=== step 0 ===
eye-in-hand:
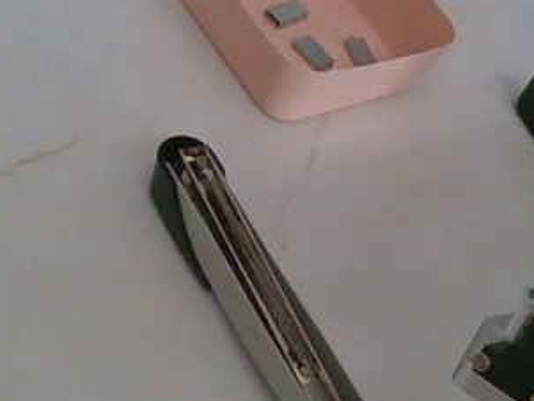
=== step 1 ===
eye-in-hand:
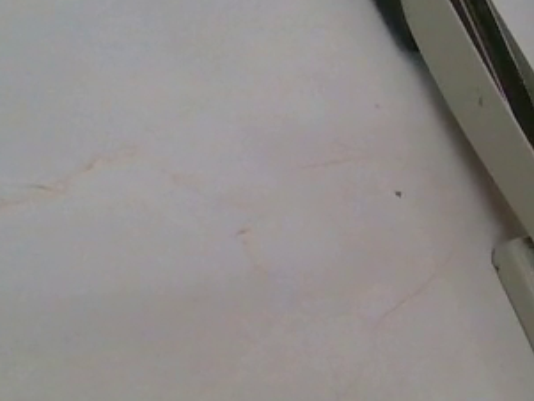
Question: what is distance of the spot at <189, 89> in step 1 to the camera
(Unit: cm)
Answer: roughly 20.1cm

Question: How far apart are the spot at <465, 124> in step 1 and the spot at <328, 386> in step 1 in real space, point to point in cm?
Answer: roughly 9.7cm

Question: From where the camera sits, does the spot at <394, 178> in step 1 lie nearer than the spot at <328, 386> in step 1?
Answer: no

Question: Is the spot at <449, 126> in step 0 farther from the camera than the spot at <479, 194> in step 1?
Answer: yes

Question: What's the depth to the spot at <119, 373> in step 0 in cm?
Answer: roughly 26.6cm

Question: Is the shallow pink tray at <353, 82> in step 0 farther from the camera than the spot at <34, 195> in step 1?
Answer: yes

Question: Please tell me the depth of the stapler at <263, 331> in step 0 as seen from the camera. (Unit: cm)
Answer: roughly 27.2cm

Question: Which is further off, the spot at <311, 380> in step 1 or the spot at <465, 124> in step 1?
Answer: the spot at <465, 124> in step 1

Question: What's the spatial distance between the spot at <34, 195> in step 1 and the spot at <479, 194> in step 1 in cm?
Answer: roughly 13.5cm

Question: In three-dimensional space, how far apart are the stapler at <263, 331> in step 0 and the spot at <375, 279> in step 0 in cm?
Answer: roughly 8.4cm

